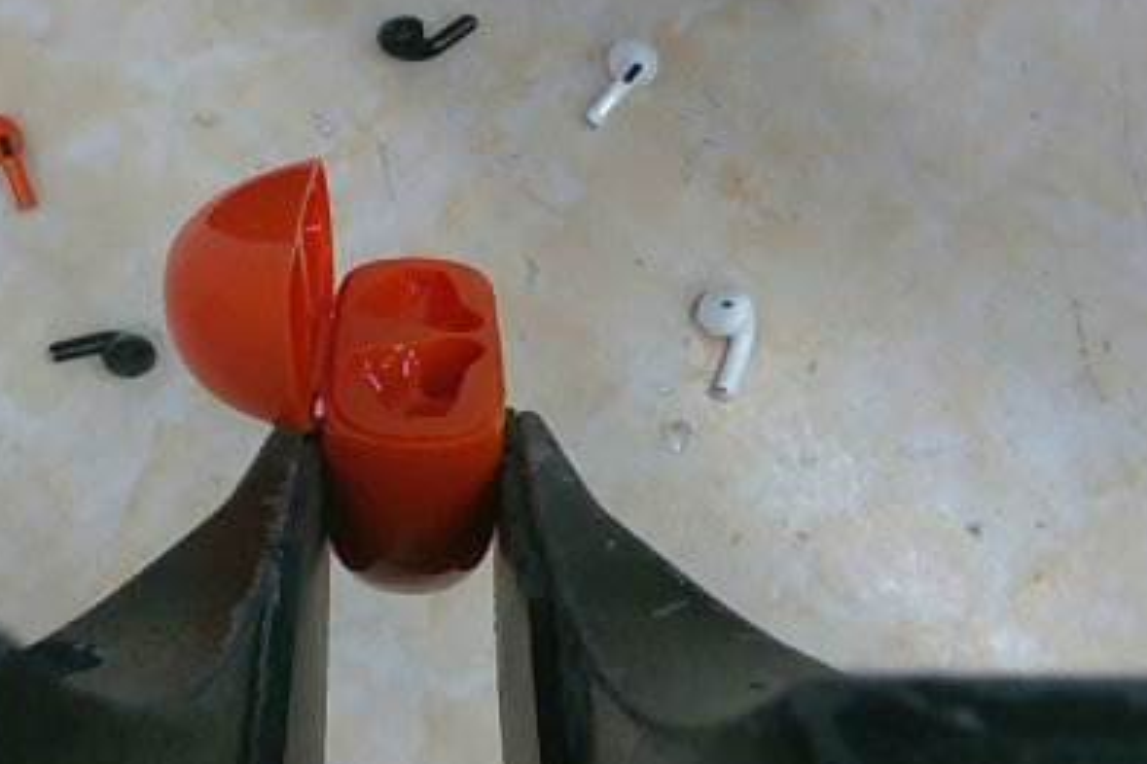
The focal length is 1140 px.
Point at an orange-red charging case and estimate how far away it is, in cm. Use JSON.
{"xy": [383, 365], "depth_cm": 13.1}
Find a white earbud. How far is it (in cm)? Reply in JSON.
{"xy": [728, 310], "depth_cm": 34.4}
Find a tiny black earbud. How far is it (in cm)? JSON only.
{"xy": [404, 39], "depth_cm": 37.1}
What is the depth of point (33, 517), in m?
0.329
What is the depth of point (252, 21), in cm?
37.8
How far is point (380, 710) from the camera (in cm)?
31.4
